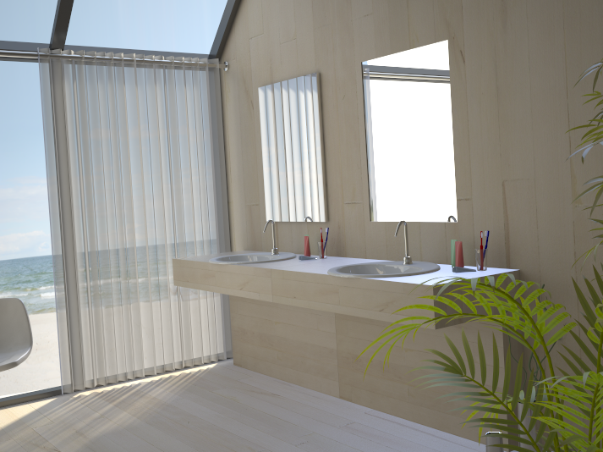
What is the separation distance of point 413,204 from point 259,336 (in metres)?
1.62

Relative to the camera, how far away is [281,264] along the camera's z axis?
411 centimetres

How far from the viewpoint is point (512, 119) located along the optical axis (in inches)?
126

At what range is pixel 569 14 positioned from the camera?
2.92 meters

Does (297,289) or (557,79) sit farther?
(297,289)

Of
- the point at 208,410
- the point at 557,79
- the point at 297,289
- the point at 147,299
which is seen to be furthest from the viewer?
the point at 147,299

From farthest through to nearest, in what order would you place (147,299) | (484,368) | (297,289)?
(147,299), (297,289), (484,368)

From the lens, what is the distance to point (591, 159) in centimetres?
289

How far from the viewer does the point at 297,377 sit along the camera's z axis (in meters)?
4.54

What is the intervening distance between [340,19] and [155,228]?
182cm

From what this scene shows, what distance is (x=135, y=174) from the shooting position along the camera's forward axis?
16.0 feet

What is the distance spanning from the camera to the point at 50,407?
4467 mm

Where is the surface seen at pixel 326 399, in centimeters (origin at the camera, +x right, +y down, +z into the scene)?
(14, 97, 421)

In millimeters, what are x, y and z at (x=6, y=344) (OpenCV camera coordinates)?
(-1607, 647, 4217)

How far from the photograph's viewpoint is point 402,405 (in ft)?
12.3

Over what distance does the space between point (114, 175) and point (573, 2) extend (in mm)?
3029

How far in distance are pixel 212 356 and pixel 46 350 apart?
1023cm

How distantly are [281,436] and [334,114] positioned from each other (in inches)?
69.9

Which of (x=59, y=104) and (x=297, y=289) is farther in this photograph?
(x=59, y=104)

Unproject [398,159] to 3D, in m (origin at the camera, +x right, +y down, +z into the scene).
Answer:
(0.50, -0.34, 3.84)

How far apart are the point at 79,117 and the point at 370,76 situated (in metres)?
1.89

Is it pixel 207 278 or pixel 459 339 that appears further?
pixel 207 278

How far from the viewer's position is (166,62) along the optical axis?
4.95 metres
